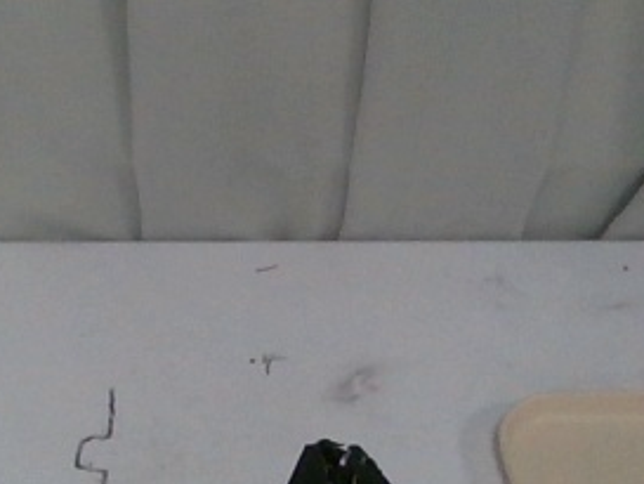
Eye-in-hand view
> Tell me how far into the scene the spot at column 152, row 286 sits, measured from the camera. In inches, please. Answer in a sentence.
The depth of the spot at column 152, row 286 is 20.8 inches.
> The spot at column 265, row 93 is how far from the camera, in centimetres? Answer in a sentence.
In camera coordinates, the spot at column 265, row 93 has a depth of 49.4 centimetres.
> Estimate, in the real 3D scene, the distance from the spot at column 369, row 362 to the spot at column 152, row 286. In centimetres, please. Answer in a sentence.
The 3D distance between the spot at column 369, row 362 and the spot at column 152, row 286 comes to 13.2 centimetres.
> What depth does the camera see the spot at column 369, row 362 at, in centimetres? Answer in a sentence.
From where the picture was taken, the spot at column 369, row 362 is about 48.5 centimetres away.
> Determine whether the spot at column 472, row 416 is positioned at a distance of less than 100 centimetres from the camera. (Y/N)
Y
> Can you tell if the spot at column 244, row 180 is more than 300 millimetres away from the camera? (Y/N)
Y
